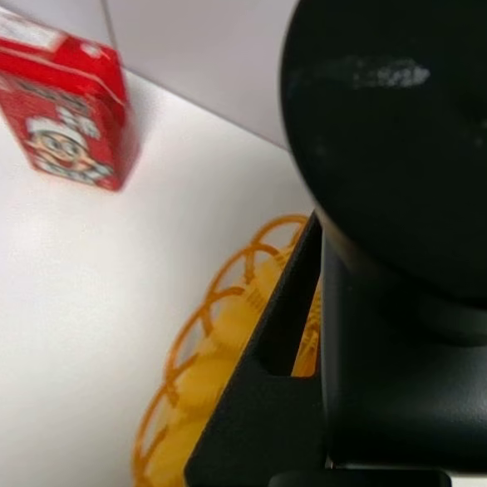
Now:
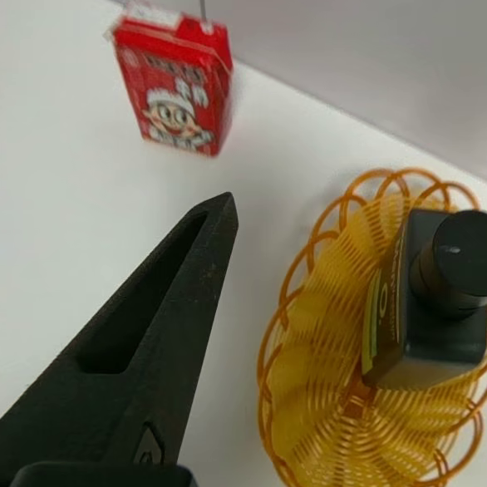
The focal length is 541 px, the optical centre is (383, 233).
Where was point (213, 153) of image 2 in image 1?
[115, 187]
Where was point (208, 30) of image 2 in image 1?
[92, 53]
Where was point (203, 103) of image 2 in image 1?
[93, 134]
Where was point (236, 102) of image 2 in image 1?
[144, 129]
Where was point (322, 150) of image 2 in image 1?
[244, 184]
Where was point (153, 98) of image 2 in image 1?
[35, 127]
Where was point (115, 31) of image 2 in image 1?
out of view
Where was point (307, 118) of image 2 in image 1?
[228, 148]
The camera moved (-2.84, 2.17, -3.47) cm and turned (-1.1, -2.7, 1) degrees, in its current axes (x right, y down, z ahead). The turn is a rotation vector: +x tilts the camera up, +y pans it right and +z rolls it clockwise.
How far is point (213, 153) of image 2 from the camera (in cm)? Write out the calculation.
In image 1: (115, 187)
Lens distortion: small
Without the rotation = (115, 187) rotated by (1.1, 2.7, -1) degrees = (145, 182)
Parallax in x = 145 - 213 = -68 px
Pixels from centre = 145 - 383 = -238 px
Depth = (focal length · move right - pixels from centre · move ahead) / parallax = (541 · (-2.84) - (-238) · (-3.47)) / (-68) = (-1536.44 - 825.86) / (-68) = -2362.3 / (-68) = 34.7 cm
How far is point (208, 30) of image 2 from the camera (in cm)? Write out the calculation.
In image 1: (92, 53)
Lens distortion: small
Without the rotation = (92, 53) rotated by (1.1, 2.7, -1) degrees = (119, 51)
Parallax in x = 119 - 208 = -89 px
Pixels from centre = 119 - 383 = -264 px
Depth = (focal length · move right - pixels from centre · move ahead) / parallax = (541 · (-2.84) - (-264) · (-3.47)) / (-89) = (-1536.44 - 916.08) / (-89) = -2452.52 / (-89) = 27.6 cm
